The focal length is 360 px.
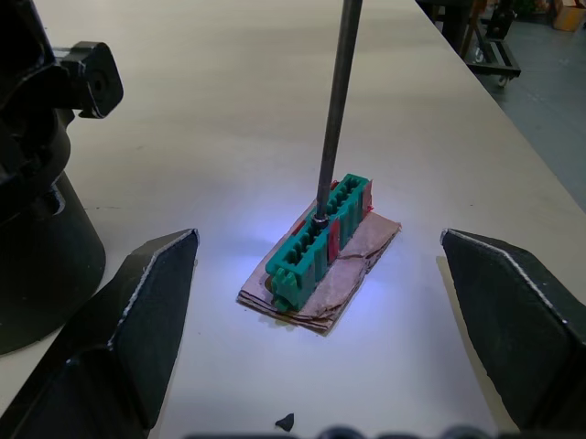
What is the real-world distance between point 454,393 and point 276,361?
41mm

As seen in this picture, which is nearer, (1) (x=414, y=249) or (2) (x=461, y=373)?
(2) (x=461, y=373)

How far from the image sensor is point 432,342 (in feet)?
0.29

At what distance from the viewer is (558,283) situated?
0.219 feet

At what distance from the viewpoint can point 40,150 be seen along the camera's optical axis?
7.1cm

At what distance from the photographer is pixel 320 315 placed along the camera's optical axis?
0.10 meters

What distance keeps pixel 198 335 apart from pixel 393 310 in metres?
0.05

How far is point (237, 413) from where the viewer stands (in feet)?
0.26

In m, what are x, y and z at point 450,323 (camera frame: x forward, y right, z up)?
(0.094, 0.041, -0.028)

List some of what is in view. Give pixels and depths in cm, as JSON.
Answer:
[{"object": "green block", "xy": [320, 239], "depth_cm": 9.8}]

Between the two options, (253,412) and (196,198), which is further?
(196,198)

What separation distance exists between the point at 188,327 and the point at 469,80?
0.20 meters

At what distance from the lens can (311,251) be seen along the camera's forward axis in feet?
0.31

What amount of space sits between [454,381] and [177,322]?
0.219 feet

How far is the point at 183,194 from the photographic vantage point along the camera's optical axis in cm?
13.2

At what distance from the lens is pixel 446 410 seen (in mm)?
78

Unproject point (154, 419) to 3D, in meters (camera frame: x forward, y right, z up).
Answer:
(0.072, -0.028, -0.041)

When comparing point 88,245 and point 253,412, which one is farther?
point 88,245
